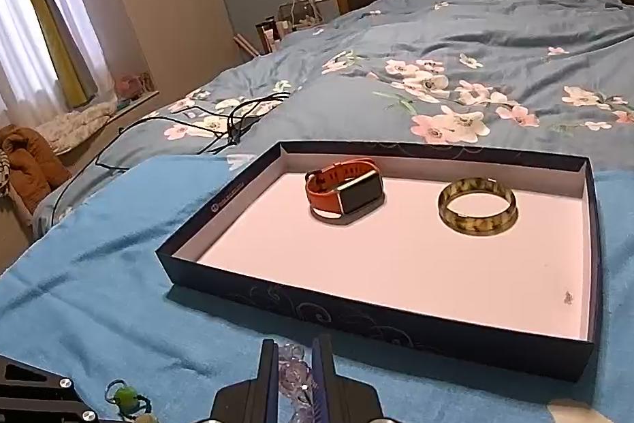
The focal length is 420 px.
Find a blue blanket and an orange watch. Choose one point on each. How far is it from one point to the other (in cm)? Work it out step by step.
Blue blanket: at (518, 55), depth ~ 86.8 cm
Orange watch: at (332, 193), depth ~ 32.6 cm
Difference in the image plane ~ 70.5 cm
Depth difference = 86.8 - 32.6 = 54.2 cm
Straight-line distance = sqrt(difference in the image plane**2 + depth difference**2) = sqrt(70.5**2 + 54.2**2) = 88.9 cm
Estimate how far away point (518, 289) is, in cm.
22.9
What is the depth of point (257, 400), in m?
0.091
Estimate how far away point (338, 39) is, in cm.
142.8
